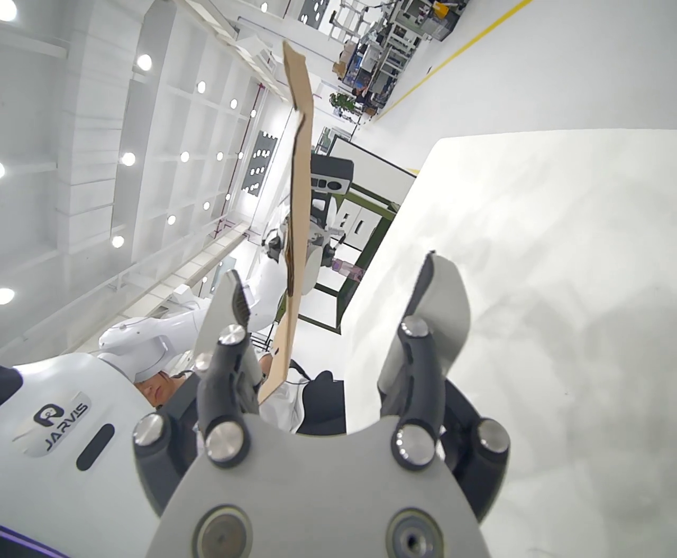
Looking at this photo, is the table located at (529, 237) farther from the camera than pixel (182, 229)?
No
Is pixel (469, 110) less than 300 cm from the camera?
Yes
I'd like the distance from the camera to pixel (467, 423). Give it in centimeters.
6.7 cm
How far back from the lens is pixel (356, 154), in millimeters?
1562 mm
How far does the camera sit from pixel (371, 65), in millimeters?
4097 mm
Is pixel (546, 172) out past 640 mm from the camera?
No
